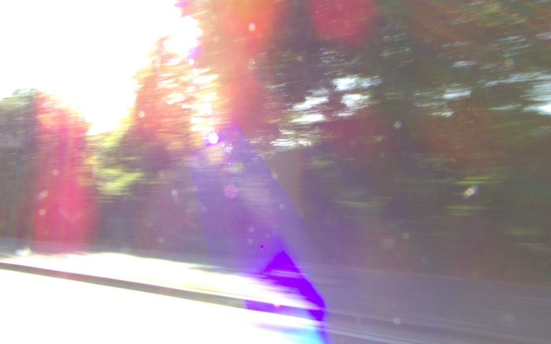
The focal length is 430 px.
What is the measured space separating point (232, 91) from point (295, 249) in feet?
12.0

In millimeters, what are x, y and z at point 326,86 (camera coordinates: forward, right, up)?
(7606, 873, 1434)

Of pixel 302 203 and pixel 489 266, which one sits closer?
pixel 489 266

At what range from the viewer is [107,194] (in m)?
11.2

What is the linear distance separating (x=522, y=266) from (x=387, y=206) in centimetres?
372

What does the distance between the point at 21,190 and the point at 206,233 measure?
7669 mm

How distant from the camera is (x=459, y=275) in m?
7.29

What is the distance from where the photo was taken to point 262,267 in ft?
26.3

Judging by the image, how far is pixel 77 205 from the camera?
11551 millimetres

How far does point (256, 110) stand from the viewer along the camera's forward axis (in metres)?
10.6

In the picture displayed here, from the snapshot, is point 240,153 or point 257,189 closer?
point 257,189

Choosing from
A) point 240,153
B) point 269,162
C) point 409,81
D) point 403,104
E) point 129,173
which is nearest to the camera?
point 409,81

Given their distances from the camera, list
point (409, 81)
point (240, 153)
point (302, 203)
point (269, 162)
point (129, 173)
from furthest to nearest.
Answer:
point (240, 153) > point (129, 173) > point (269, 162) > point (302, 203) > point (409, 81)

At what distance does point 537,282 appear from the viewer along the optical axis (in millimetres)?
6839

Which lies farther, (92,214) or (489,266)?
(92,214)

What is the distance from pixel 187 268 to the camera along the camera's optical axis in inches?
312

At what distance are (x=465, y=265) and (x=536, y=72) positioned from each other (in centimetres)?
324

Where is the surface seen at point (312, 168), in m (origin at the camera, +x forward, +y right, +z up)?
(12.98, 1.10, 0.10)

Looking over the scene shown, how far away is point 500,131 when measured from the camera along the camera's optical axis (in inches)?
352

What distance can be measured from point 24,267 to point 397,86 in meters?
8.50

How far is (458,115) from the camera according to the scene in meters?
7.97

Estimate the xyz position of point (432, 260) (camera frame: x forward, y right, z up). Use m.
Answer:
(7.96, 2.83, -1.56)

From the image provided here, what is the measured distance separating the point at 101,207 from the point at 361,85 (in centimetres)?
748
